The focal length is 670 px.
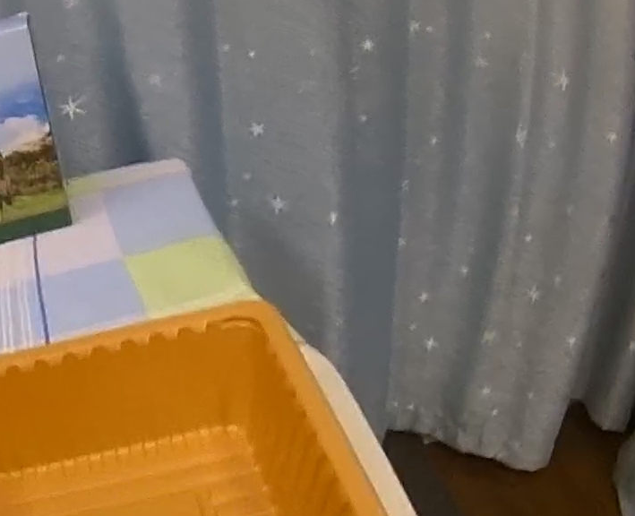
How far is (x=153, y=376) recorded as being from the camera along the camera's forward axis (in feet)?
1.189

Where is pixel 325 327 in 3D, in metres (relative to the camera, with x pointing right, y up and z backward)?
(0.013, -0.108, -1.055)

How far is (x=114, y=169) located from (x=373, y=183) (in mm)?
422

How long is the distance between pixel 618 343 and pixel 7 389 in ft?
4.187

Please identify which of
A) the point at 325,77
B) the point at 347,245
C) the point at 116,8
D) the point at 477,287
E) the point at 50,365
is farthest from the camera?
the point at 477,287

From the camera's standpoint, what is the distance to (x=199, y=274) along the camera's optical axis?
0.538 meters

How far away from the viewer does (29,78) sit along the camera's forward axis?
0.552 m

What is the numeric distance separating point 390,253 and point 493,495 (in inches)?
21.95

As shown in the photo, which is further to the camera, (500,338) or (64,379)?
(500,338)

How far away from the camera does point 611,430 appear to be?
55.34 inches

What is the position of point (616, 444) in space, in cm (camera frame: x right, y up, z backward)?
(70.7, -38.8, -140.3)

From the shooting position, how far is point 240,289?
514mm

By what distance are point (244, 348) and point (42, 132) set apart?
33.9 cm

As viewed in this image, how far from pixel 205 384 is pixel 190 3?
56.2cm

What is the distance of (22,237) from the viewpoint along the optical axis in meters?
0.608

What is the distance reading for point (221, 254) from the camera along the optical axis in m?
0.564

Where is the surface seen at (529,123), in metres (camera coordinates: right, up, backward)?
(0.340, 0.221, -1.020)

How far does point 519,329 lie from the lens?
1190mm

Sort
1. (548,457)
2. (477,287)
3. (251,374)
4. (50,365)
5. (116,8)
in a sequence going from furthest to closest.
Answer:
1. (548,457)
2. (477,287)
3. (116,8)
4. (251,374)
5. (50,365)

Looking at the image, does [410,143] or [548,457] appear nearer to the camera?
[410,143]

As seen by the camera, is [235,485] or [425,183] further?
[425,183]

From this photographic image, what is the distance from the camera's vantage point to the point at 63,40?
736mm
